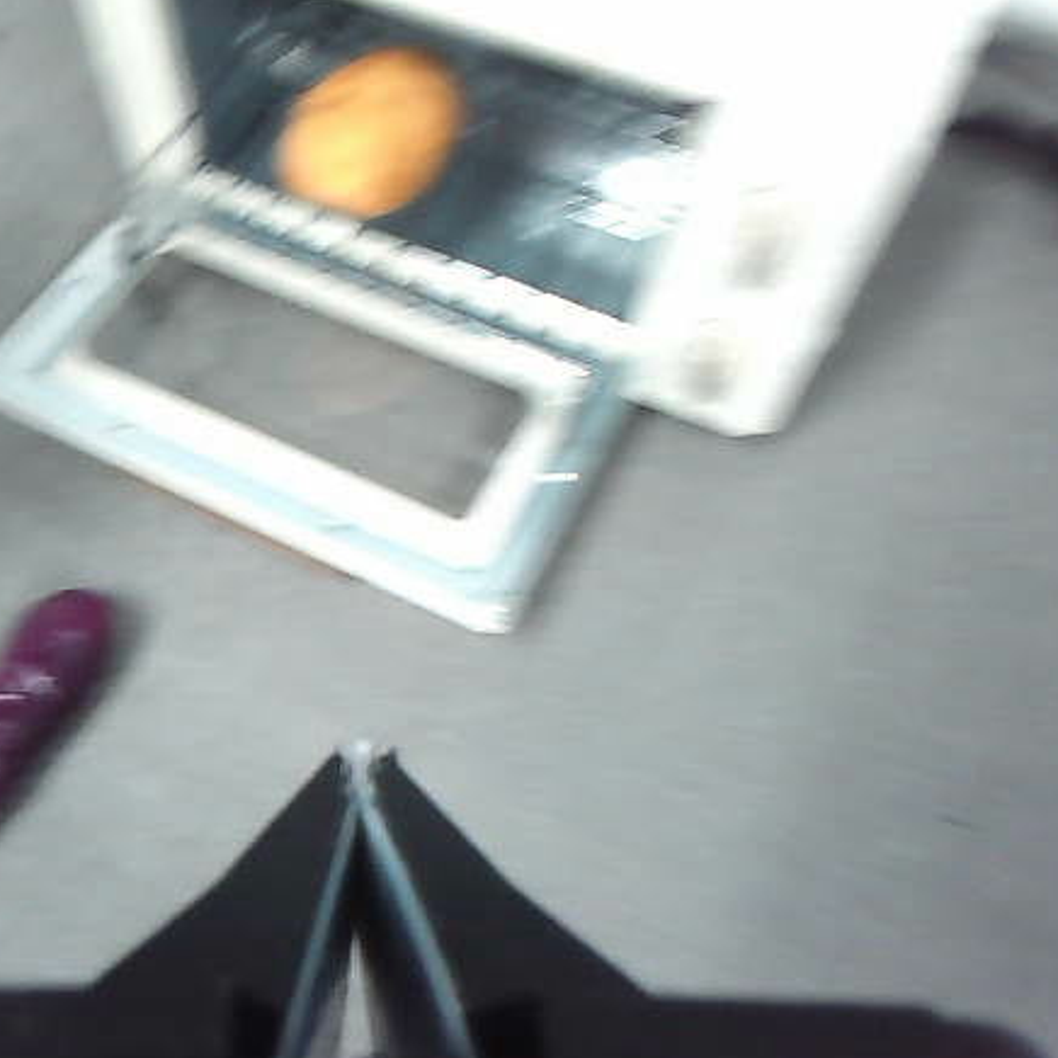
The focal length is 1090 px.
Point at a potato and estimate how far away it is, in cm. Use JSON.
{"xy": [367, 139], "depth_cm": 49.5}
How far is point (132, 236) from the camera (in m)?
0.64
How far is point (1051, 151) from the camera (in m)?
0.63
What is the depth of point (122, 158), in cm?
67.1
